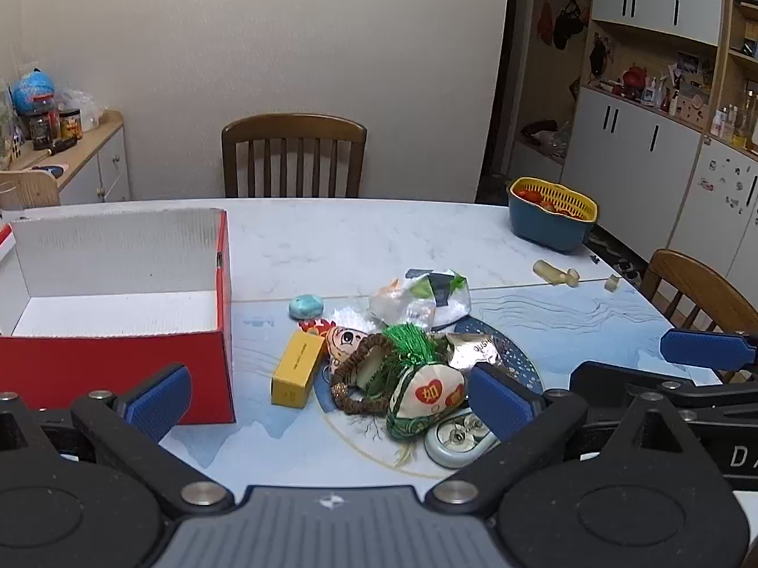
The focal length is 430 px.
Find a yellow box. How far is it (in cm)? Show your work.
Pixel: (296, 370)
Opposite edges: (278, 363), (313, 375)
Apparent size = √((313 − 278)² + (375 − 363)²) = 37 px
Actual size ≈ 3.4 cm
Distance from the camera = focal length × actual size / apparent size = 430 × 3.4 / 37 = 39.5 cm
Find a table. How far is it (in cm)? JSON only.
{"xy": [393, 237], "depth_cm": 68.0}
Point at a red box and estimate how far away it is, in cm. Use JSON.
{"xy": [106, 317], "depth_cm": 45.6}
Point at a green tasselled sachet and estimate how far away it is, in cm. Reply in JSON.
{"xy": [422, 393], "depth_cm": 32.7}
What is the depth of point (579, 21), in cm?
246.8
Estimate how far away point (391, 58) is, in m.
1.295
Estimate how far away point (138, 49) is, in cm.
111.0
